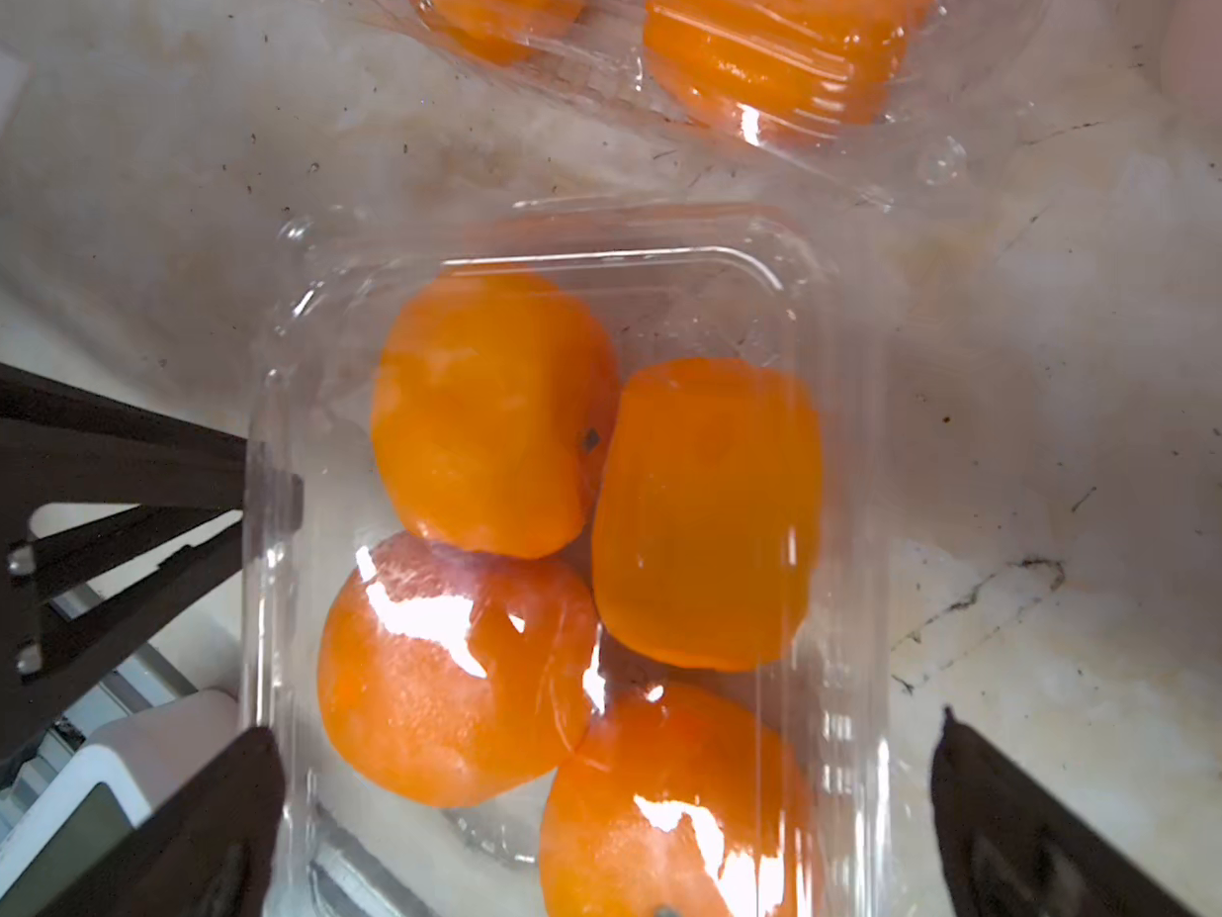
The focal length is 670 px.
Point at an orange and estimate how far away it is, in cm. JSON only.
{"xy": [462, 639], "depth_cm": 16.6}
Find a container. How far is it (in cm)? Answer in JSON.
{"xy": [798, 0], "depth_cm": 16.4}
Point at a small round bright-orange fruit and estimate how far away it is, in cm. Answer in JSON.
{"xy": [494, 388], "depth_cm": 16.1}
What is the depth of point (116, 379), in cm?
27.8
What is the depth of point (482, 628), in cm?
16.6
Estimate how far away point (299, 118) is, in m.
0.26
